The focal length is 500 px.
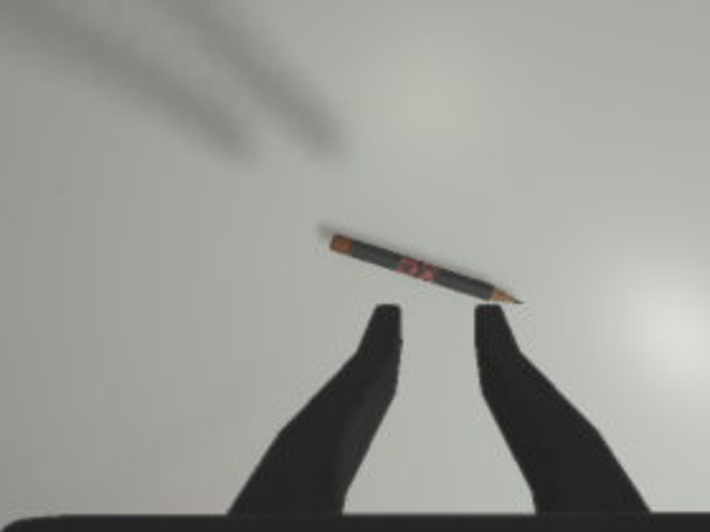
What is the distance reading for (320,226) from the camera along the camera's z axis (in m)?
0.21

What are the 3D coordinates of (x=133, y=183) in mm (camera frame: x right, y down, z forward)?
(-86, -35, 218)

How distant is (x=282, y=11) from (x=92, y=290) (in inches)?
5.72

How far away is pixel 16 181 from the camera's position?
224 millimetres

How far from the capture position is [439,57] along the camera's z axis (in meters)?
0.18

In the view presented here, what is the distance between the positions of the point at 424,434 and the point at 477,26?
0.19 meters

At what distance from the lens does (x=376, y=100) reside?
0.19 metres

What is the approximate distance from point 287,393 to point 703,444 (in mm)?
203

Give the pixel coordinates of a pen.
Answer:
(419, 269)

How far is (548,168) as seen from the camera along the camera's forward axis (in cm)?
18.9

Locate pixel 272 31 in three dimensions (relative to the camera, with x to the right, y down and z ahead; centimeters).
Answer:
(-2.9, -8.8, 18.5)

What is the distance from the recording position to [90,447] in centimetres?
27.5

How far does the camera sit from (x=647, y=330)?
8.28 inches

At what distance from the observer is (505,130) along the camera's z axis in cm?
18.6
